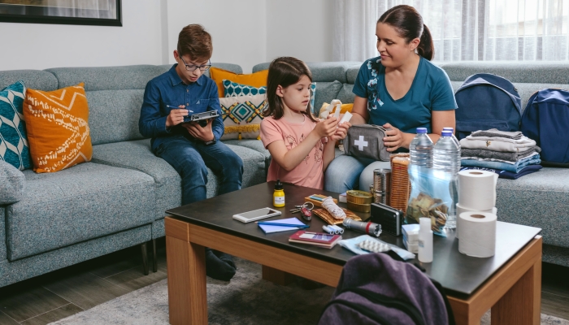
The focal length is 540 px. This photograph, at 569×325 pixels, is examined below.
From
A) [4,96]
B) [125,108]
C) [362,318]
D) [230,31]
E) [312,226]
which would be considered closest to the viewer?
[362,318]

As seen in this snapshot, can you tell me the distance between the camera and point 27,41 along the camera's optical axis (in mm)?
2951

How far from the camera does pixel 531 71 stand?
2559 mm

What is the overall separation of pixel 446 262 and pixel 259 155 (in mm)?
1550

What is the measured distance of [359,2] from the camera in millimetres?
3740

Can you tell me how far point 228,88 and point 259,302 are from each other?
1.50m

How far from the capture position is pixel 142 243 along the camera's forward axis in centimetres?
227

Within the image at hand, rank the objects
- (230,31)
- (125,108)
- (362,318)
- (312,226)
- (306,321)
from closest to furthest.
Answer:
(362,318) < (312,226) < (306,321) < (125,108) < (230,31)

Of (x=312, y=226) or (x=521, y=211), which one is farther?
(x=521, y=211)

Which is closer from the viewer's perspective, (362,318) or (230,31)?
(362,318)

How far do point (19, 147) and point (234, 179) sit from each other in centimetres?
91

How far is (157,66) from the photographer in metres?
3.14

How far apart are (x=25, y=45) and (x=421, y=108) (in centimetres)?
214

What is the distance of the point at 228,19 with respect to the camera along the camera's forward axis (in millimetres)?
4062

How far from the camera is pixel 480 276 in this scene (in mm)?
1157

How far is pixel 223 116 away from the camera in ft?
9.77

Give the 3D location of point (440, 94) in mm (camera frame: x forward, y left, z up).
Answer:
(2197, -634, 275)

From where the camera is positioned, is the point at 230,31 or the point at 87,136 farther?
the point at 230,31

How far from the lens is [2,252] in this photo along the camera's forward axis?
1839 millimetres

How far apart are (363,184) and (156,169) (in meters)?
0.88

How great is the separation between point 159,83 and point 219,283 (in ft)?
3.35

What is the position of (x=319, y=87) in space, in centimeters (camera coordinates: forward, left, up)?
(323, -21, 45)

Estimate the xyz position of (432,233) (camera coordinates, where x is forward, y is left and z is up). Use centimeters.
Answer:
(122, -33, -16)
